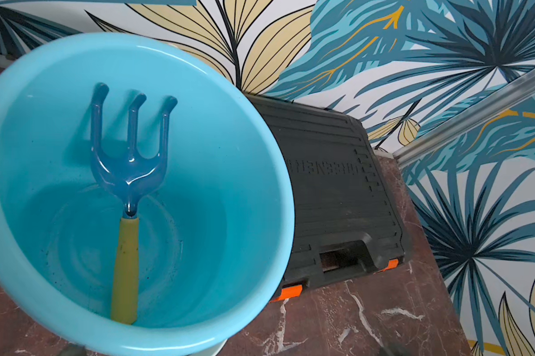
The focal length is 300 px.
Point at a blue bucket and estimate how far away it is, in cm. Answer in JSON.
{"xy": [222, 177], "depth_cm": 31.3}
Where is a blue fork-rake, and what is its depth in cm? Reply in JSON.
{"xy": [130, 158], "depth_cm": 27.7}
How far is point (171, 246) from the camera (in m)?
0.364
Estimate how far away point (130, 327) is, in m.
0.155
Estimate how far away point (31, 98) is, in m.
0.190
